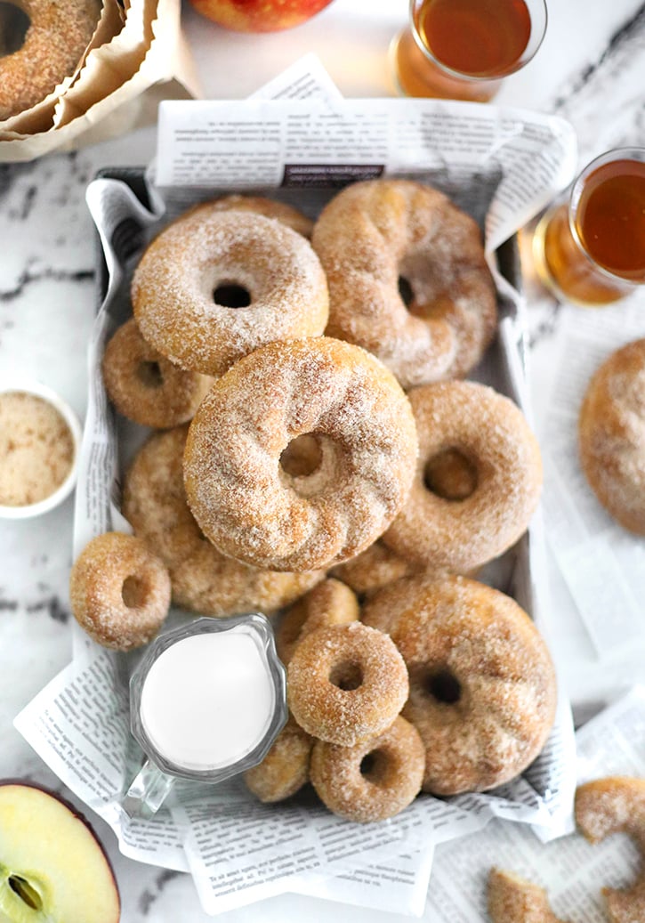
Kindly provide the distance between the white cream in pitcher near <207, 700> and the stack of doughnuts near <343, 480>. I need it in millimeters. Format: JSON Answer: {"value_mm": 98}
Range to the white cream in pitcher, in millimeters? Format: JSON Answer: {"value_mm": 511}
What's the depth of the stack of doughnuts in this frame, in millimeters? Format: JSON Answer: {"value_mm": 508}
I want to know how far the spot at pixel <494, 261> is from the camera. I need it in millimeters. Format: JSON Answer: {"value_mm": 581}
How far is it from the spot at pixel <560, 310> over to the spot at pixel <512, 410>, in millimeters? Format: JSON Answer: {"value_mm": 72}
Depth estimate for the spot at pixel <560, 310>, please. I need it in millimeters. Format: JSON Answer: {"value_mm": 603}
